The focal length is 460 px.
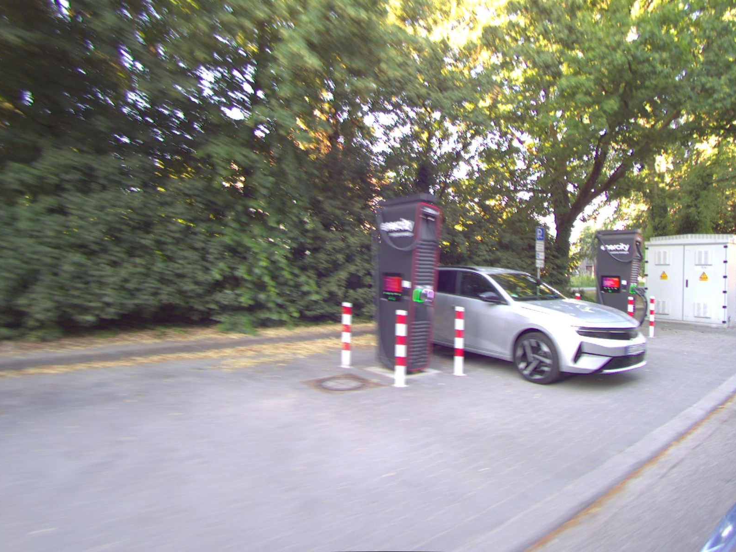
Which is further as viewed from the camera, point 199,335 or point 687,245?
point 687,245

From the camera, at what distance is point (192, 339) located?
771 cm

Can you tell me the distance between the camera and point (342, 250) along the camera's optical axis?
10028 mm

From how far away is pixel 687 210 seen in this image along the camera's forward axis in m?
21.5

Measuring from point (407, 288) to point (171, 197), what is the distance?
4.45m

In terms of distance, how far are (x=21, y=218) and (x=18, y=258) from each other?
1.83ft

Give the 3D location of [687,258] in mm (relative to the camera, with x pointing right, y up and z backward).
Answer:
(9106, 467, -12605)

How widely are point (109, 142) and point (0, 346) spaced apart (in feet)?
10.7

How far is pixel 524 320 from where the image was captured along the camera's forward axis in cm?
604

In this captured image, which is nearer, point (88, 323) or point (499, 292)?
point (499, 292)

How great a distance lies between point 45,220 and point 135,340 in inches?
83.3

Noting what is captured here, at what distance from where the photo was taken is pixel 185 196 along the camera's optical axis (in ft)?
25.9

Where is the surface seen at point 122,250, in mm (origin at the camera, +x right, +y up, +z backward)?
(-3892, 390, -7430)

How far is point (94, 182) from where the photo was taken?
22.8ft

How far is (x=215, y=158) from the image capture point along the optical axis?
7.91 meters

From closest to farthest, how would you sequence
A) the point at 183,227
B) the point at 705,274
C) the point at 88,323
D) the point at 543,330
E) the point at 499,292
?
the point at 543,330 < the point at 499,292 < the point at 88,323 < the point at 183,227 < the point at 705,274

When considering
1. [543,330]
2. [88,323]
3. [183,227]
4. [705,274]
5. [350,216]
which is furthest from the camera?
[705,274]

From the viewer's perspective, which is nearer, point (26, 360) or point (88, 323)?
point (26, 360)

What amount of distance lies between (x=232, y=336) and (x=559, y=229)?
1307cm

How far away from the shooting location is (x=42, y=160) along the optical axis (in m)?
6.70

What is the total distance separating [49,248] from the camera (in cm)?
686

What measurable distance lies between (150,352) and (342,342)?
3122mm

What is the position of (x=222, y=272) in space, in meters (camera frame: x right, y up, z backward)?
(-2.65, 0.06, -8.51)
